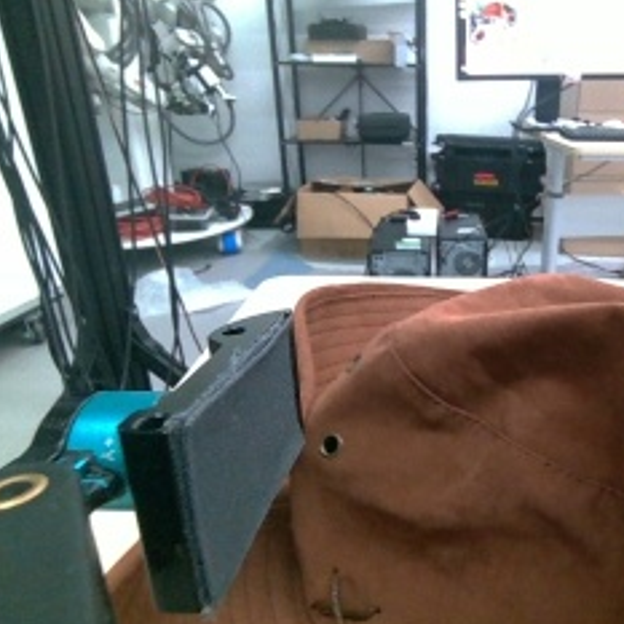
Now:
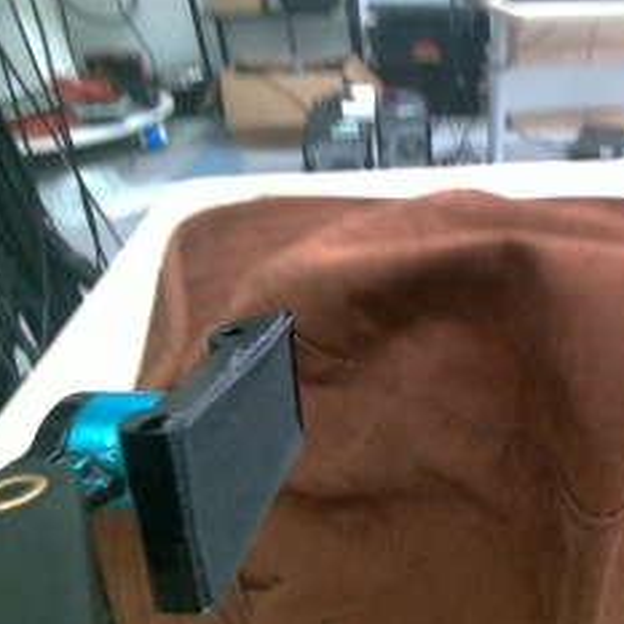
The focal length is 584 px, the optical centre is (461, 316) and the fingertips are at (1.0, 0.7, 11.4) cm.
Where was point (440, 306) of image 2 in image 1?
[547, 363]
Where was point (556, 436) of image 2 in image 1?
out of view
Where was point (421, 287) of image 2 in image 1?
[534, 345]
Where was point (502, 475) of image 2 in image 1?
[595, 517]
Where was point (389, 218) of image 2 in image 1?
[497, 294]
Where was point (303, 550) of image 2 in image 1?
[403, 584]
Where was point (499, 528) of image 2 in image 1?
[590, 570]
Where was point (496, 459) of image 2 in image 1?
[591, 501]
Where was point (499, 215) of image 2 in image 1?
[593, 295]
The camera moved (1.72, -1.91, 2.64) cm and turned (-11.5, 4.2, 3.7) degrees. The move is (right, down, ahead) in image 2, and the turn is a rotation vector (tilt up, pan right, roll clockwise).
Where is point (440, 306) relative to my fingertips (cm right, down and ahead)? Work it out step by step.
In image 1: (547, 363)
Lens distortion: small
Corrected for the turn = (547, 363) rotated by (11.5, -4.2, -3.7) degrees = (503, 241)
Parallax in y = 241 - 306 = -65 px
Pixels from centre = 241 - 316 = -75 px
Depth = (focal length * move down - pixels from centre * move ahead) / parallax = (584 * (-1.91) - (-75) * 2.64) / (-65) = (-1115.44 - (-198)) / (-65) = -917.44 / (-65) = 14.1 cm
Right of the camera = (x - centre x) * depth / focal length = (440 - 461) * 14.1 / 584 = -0.5 cm
Down from the camera = (y - centre y) * depth / focal length = (306 - 316) * 14.1 / 584 = -0.2 cm
Offset = (right, down, depth) - fingertips = (-0.5, -0.2, 14.1) - (1.0, 0.7, 11.4) = (-1.5, -0.9, 2.7) cm
Between the fingers? no
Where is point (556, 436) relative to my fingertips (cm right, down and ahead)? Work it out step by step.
In image 1: out of view, so can't triangulate
Depth ≈ 12.9 cm
Right of the camera = (x - centre x) * depth / focal length = (556 - 461) * 12.9 / 584 = 2.1 cm
Down from the camera = (y - centre y) * depth / focal length = (436 - 316) * 12.9 / 584 = 2.7 cm
Offset = (right, down, depth) - fingertips = (2.1, 2.7, 12.9) - (1.0, 0.7, 11.4) = (1.1, 2.0, 1.5) cm
Between the fingers? no
